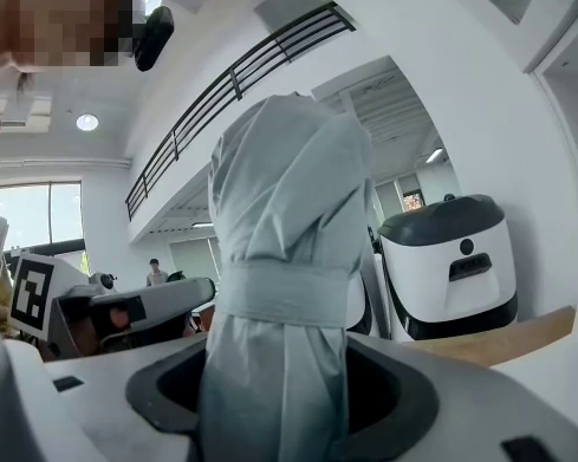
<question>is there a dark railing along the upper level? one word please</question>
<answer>yes</answer>
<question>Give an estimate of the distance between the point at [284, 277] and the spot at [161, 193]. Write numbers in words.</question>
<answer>three hundred forty-three centimetres</answer>
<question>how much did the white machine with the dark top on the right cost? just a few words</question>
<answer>can't tell from the photo</answer>
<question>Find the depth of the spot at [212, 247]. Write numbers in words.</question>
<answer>five hundred seventy centimetres</answer>
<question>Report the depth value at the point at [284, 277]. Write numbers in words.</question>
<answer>seven centimetres</answer>
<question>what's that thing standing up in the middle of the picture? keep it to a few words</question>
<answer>a grey fabric bundle with a band around it</answer>
